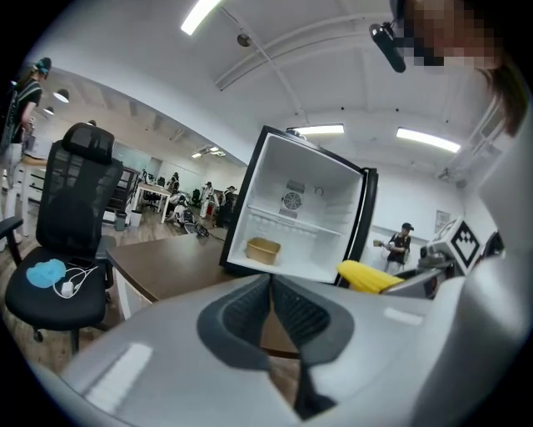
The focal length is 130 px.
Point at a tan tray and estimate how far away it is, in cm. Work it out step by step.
Location: (261, 249)
Edge pixels: (246, 245), (276, 255)
Size in the image = sqrt((276 - 246)^2 + (255 - 245)^2) = 32 px
Physical size ≈ 10.5 cm
Distance = focal length * physical size / size in the image = 130 * 10.5 / 32 = 42.7 cm
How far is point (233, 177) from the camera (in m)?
4.673
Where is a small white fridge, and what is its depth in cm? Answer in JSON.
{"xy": [304, 199], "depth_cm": 60.3}
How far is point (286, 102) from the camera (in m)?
2.283
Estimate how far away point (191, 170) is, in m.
4.420
